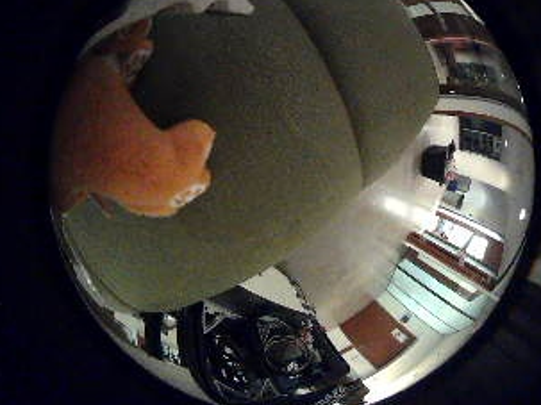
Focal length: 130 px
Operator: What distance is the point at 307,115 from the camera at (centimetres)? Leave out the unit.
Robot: 8.9
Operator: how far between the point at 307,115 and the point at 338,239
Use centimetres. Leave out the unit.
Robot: 99.9
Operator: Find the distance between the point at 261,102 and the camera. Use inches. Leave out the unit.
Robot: 3.1
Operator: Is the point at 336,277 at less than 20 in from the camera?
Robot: Nope
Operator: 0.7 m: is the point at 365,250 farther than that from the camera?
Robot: Yep
